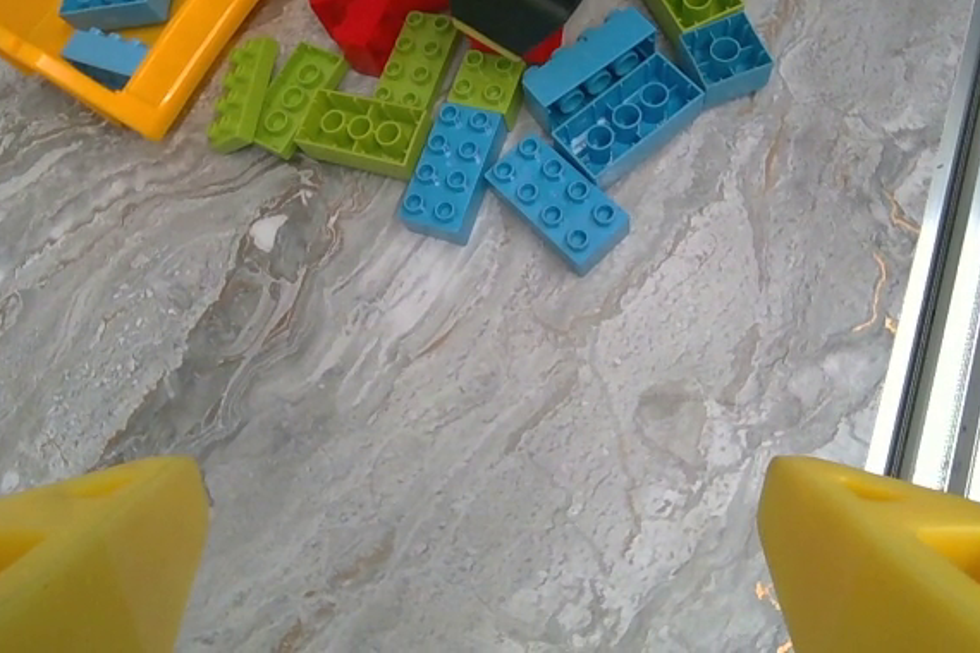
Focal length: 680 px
If the gripper ignored the item closer to the image's top edge, which of the lime green brick near <312, 69> or the light blue brick near <578, 222> would it pick? Format: JSON
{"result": "the light blue brick"}
Sweeping your gaze from the left side of the picture, which of the lime green brick near <312, 69> or the light blue brick near <578, 222> would you notice later? Format: JSON
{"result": "the light blue brick"}
I want a half-size crop that includes the lime green brick near <312, 69>. Which half do I discard, left or right? Format: JSON
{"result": "right"}
